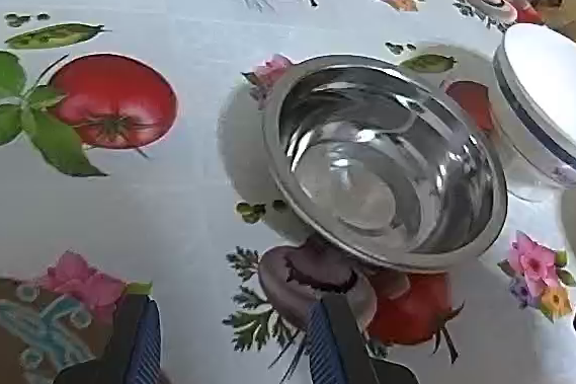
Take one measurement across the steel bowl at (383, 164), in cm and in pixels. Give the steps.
True span ≈ 12.6 cm
Opposite edges: (267, 96), (497, 234)
Apparent span = √((497 − 267)² + (234 − 96)²) = 268 px
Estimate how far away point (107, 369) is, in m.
0.095
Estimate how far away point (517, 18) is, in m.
0.493
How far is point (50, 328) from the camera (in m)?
0.199
